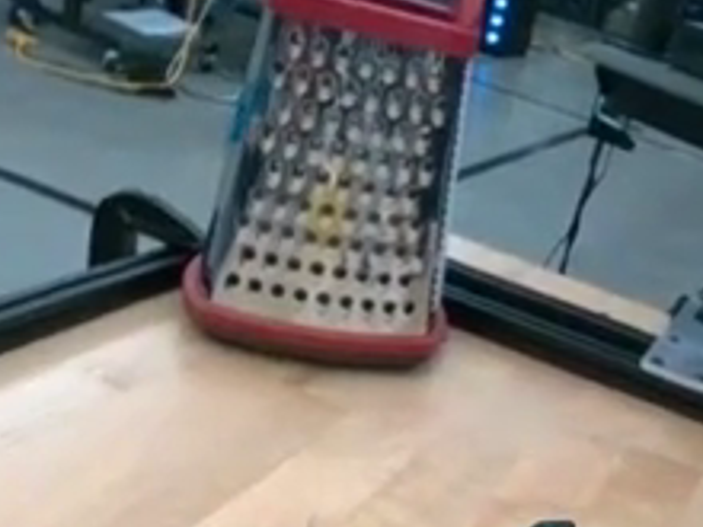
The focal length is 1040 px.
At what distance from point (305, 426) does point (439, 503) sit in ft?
0.292

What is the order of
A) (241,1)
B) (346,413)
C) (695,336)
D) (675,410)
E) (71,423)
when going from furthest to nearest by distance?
(241,1) → (695,336) → (675,410) → (346,413) → (71,423)

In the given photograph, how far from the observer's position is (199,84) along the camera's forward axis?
4786 mm

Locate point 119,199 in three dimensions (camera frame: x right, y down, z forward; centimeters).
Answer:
(-14.1, -3.8, 72.8)

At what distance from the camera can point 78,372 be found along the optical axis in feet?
1.891

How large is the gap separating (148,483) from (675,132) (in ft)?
2.645

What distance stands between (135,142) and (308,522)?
3504 millimetres

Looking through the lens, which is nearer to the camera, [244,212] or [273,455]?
[273,455]

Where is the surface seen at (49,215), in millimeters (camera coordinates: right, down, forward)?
(-794, -118, 3166)

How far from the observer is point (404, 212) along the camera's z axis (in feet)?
2.006

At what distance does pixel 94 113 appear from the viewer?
4.101 m

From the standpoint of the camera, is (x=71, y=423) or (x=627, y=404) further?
(x=627, y=404)

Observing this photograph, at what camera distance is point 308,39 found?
1.909ft

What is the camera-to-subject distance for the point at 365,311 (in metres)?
0.621

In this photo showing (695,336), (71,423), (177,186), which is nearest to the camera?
(71,423)

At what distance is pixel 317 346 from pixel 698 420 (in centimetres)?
24.7

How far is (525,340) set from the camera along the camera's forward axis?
0.697 meters

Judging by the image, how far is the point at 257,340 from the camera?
2.024 ft

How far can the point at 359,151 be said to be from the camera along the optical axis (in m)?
0.599

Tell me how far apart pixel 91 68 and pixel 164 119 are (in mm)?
558

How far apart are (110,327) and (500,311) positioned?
24.8 centimetres

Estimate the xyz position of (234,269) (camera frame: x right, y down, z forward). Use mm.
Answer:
(-61, 5, 617)

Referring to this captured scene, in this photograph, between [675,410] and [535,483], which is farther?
[675,410]
